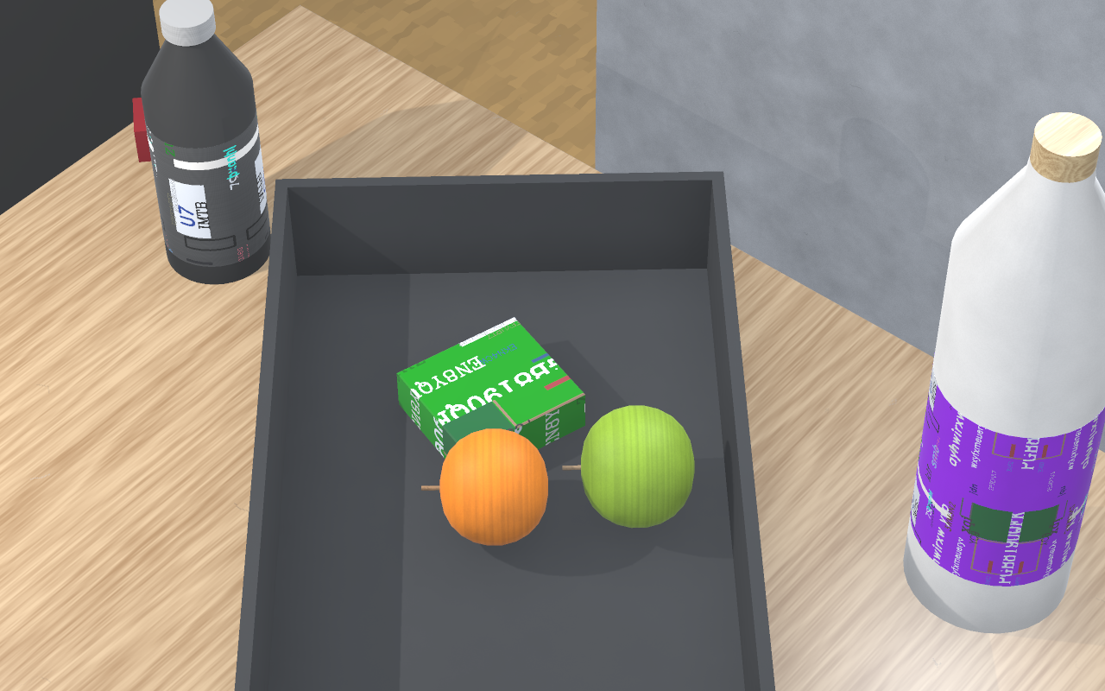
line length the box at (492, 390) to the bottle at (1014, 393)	0.33 metres.
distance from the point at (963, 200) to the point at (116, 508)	0.76 metres.
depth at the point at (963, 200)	1.87 metres.
